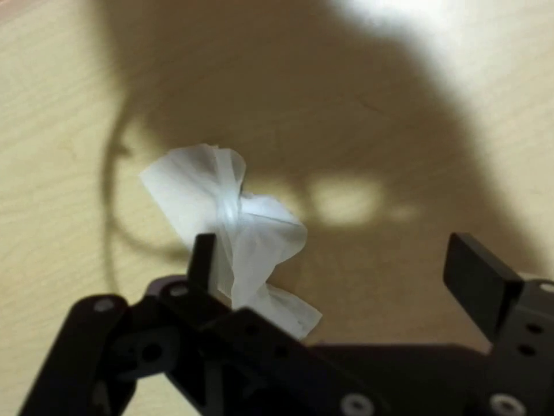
Report the depth value at the cloth at (261, 242). (in centimetres) Tell me briefly.
In camera coordinates, the cloth at (261, 242) has a depth of 30cm.

what depth is the spot at (58, 370) at
(in centimetres) Tell me briefly.
The estimated depth of the spot at (58, 370) from the camera is 8cm.

Estimate how far from the lens the spot at (83, 244) is. (in centimetres) Tell me briefly.
Along the camera's viewing axis, the spot at (83, 244) is 32cm out.

I want to know how far the spot at (107, 110) is from the camera. (in centimetres) Tell me briefly.
The spot at (107, 110) sits 30cm from the camera.

Estimate depth: the spot at (310, 65). (in centimetres) Tell me briefly.
Measured from the camera, the spot at (310, 65) is 28cm away.

Calculate the distance from the cloth at (261, 242) to the spot at (90, 104). (in centimetres) Tell me briefly.
The estimated distance from the spot at (90, 104) to the cloth at (261, 242) is 16cm.

Can you estimate how far the spot at (83, 244) is from the spot at (107, 110), in centimetres? Tell me briefly.
distance from the spot at (107, 110) to the spot at (83, 244) is roughly 10cm

